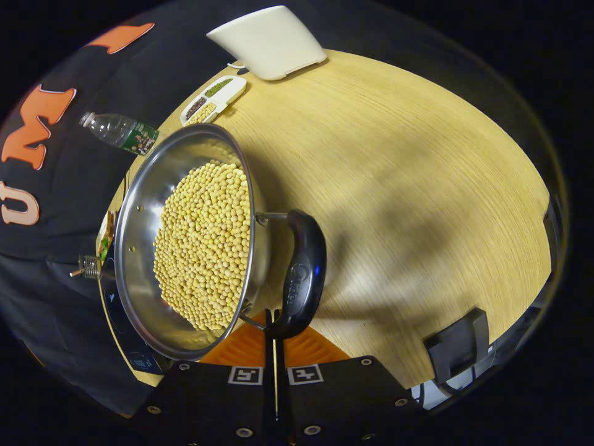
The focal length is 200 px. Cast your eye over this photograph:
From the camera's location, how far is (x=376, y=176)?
0.149 metres

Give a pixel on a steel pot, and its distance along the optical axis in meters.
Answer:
(142, 248), 0.239 meters

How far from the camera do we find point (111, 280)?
0.273m

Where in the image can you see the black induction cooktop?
(127,337)

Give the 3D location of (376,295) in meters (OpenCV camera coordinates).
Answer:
(0.061, 0.059, 0.130)

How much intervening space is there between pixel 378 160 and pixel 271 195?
0.105m

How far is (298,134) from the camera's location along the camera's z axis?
190 millimetres

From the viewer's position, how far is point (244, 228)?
0.586 ft

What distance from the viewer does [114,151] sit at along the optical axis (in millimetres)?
411

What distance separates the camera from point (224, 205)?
19.7cm

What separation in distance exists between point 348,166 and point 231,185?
0.120 meters

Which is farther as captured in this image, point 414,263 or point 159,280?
point 159,280

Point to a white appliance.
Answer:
[268, 40]

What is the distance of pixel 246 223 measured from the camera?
17.9 cm

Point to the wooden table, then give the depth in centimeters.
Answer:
(396, 186), 14.1 centimeters

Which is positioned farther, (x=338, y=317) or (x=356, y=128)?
(x=356, y=128)

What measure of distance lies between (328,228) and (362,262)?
1.63 inches

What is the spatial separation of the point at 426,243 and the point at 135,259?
361 millimetres

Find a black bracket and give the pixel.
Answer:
(455, 347)

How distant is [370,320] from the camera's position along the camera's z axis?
0.127 meters

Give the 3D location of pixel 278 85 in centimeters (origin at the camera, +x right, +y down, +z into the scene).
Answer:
(-1.8, -23.2, 22.9)

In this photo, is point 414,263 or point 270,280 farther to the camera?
point 270,280

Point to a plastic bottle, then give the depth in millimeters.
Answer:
(117, 131), 183 millimeters
